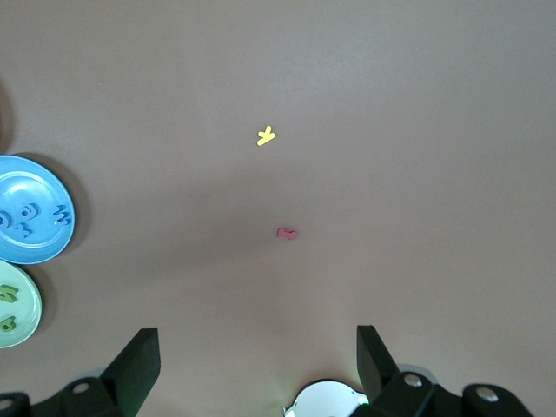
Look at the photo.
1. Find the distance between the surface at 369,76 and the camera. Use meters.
~0.556 m
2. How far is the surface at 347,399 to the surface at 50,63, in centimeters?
~82.0 cm
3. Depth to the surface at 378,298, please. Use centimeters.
~66.8 cm
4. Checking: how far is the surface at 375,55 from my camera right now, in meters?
~0.547 m
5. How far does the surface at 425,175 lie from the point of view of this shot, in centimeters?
~60.2 cm
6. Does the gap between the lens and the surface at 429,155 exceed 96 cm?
no
